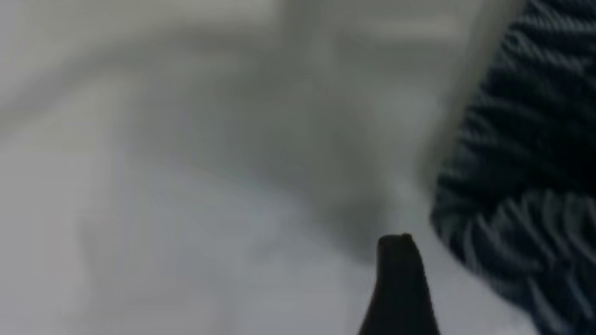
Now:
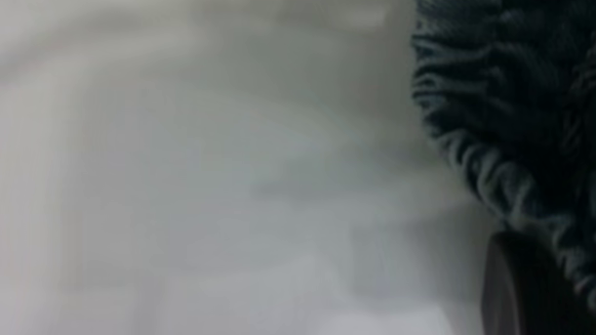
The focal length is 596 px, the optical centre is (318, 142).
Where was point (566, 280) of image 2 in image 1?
on the gripper
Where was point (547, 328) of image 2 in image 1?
on the gripper
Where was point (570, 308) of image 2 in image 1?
on the gripper
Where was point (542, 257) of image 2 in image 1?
on the gripper
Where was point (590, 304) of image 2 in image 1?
on the gripper
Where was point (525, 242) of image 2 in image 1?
on the gripper
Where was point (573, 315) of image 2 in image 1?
on the gripper
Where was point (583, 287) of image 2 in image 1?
on the gripper
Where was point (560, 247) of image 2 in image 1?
on the gripper
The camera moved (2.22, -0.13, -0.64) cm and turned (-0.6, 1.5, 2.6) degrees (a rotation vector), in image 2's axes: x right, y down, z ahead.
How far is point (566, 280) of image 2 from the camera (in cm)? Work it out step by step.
Match in image 1: it moves with the camera, so can't triangulate
Depth by eye ≈ 10.6 cm
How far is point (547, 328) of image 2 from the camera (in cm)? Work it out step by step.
Match in image 1: it moves with the camera, so can't triangulate
Depth by eye ≈ 9.2 cm
